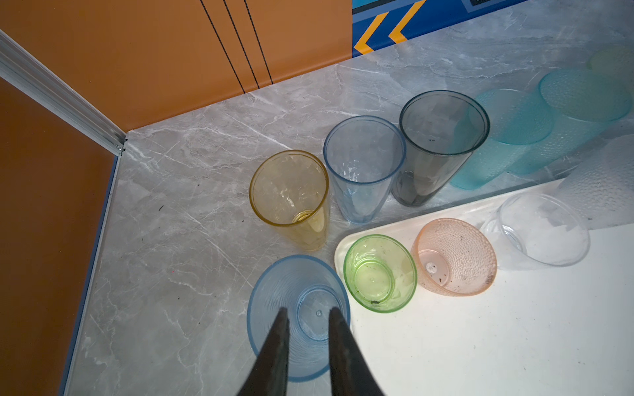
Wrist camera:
How far to the side of the end effector does the tray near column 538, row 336 lie? (in centimeters) Tell me briefly.
Roughly 25.7 centimetres right for the tray.

How far to the side of the end effector does the short blue tumbler near column 313, row 290 lie? (in centimeters) Reply in plain English.
Roughly 0.9 centimetres right for the short blue tumbler near column 313, row 290.

Please estimate how far the tray lies ahead of the gripper tips along its pointing axis. (in centimeters) Tell me briefly.
9.0 centimetres or so.

Is the gripper going to be short of the short blue tumbler near column 313, row 290 even after moving 37 centimetres in the direction it points?
nope

